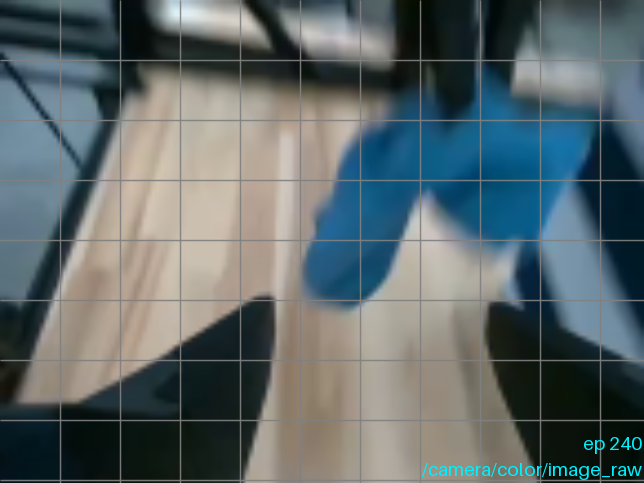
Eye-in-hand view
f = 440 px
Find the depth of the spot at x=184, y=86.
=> ~570 millimeters
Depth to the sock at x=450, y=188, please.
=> ~191 millimeters
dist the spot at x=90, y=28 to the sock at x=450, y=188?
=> ~588 millimeters
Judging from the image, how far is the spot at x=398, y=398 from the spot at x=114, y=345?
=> ~244 millimeters
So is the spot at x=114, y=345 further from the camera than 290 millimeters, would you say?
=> Yes
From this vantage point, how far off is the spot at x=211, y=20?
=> ~661 millimeters
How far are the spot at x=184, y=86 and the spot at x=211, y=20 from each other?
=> ~161 millimeters
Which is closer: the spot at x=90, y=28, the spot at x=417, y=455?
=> The spot at x=417, y=455
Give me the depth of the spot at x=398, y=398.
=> ~375 millimeters
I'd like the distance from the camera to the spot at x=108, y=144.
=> ~492 millimeters
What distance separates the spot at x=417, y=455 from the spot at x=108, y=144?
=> ~446 millimeters
